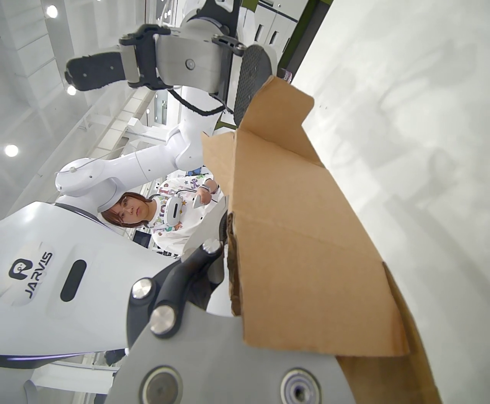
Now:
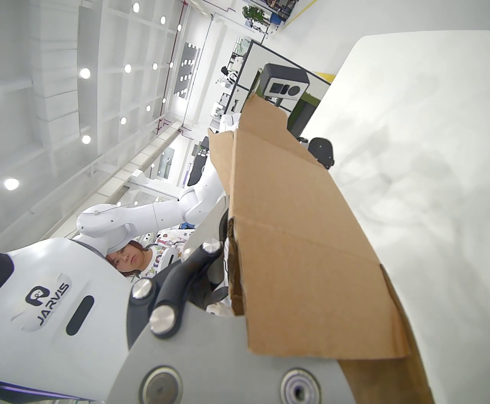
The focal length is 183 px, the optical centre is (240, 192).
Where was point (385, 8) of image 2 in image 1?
out of view
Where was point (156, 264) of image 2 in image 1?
[162, 213]
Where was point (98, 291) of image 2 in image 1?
[88, 254]
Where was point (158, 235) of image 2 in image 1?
[158, 185]
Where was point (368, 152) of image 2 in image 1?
[415, 51]
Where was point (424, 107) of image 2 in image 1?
out of view
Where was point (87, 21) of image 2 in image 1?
out of view
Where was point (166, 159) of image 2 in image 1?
[160, 102]
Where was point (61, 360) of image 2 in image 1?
[61, 326]
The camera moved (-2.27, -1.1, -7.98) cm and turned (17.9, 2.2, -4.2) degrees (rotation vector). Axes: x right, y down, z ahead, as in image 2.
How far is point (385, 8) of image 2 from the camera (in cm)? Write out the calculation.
Match in image 1: out of view, so can't triangulate
Depth ≈ 117.2 cm
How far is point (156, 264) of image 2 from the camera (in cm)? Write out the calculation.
Match in image 1: (162, 213)
Lens distortion: small
With the camera's turn undone = (162, 213) rotated by (-17.9, -2.2, 4.2) degrees = (143, 269)
Shift in x = 143 - 156 = -13 px
Pixels from centre = 143 - 240 = -97 px
Depth = (focal length * move right - pixels from centre * move ahead) / shift = (183 * (-2.27) - (-97) * (-7.98)) / (-13) = (-415.41 - 774.06) / (-13) = -1189.47 / (-13) = 91.5 cm
